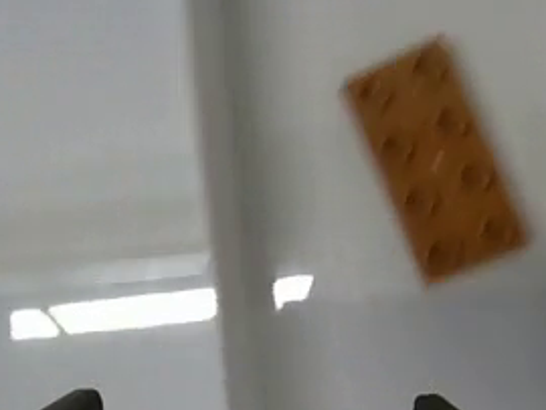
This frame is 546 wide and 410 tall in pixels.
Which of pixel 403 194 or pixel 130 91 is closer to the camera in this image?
pixel 403 194

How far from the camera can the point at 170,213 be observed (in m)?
0.25

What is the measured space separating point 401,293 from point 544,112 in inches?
2.58

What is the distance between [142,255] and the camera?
0.25m

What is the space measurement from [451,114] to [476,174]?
0.02 metres

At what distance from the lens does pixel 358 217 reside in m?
0.24

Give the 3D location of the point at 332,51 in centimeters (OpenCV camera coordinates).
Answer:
(1.8, -4.4, 24.0)

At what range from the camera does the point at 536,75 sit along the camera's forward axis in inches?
9.01

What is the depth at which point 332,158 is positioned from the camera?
0.24m

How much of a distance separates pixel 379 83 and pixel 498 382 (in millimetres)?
93

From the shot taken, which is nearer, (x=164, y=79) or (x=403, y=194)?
(x=403, y=194)

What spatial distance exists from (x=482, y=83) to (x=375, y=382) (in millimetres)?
92

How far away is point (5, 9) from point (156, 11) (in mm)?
50

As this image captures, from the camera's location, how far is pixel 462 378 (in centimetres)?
22.9

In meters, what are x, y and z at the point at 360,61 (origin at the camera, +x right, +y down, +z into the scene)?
(0.026, -0.041, 0.238)

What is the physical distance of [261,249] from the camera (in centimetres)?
24.1

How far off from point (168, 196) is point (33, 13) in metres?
0.07

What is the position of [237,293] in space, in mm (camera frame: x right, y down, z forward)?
(-11, 27, 242)

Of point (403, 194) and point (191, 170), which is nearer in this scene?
point (403, 194)

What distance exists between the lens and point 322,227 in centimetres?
23.8

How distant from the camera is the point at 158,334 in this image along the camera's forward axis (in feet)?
0.81
